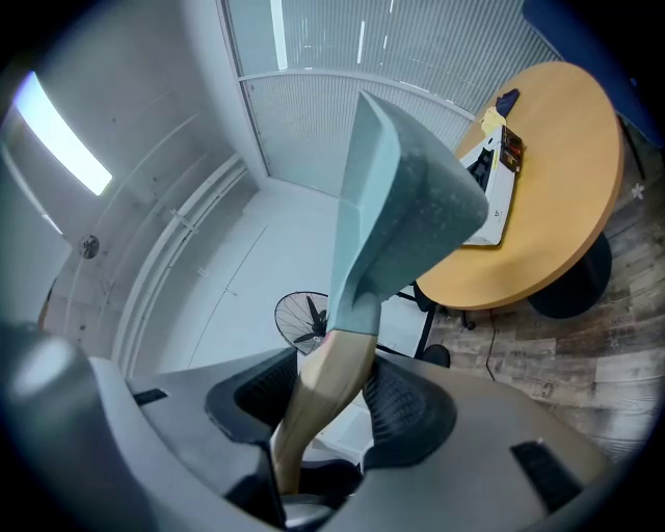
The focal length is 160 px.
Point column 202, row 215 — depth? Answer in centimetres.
The camera is 131.0 cm from point column 202, row 215.

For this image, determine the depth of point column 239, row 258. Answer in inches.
Roughly 59.2 in from the viewpoint.

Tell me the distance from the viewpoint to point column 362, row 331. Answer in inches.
3.3 in, roughly.

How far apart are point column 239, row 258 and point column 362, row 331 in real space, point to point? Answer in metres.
I'd say 1.739 m.

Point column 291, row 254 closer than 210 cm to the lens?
Yes.

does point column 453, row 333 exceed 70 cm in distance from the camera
Yes.

